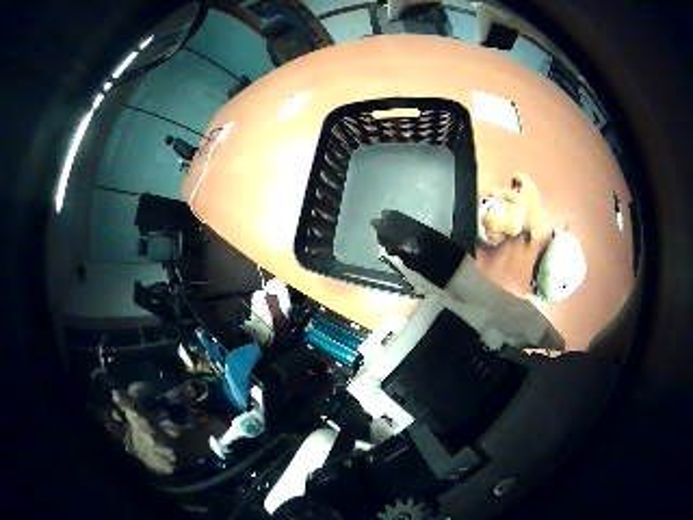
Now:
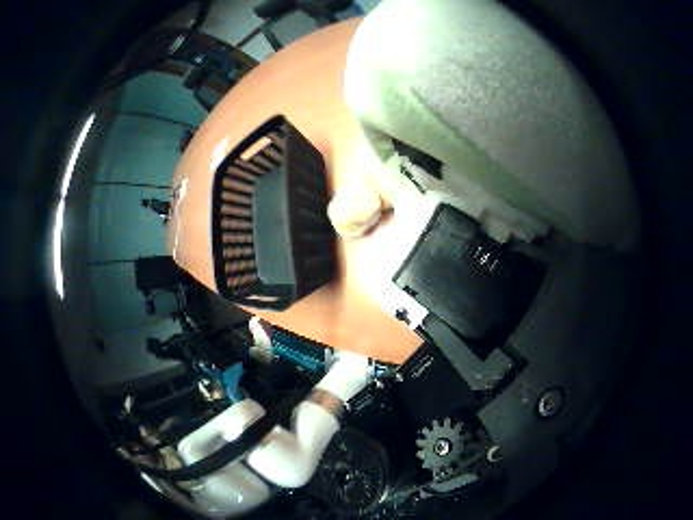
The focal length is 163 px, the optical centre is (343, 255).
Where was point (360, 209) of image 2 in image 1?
[514, 224]
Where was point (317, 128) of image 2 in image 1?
hidden
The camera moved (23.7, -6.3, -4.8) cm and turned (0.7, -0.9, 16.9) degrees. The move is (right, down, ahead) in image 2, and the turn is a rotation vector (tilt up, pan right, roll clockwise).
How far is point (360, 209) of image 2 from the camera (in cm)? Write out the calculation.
Match in image 1: (514, 224)
Lens distortion: too large to triangulate
Estimated depth ≈ 23.1 cm
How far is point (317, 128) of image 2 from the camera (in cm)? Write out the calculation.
Match in image 1: hidden, so can't triangulate
Estimated depth ≈ 35.9 cm
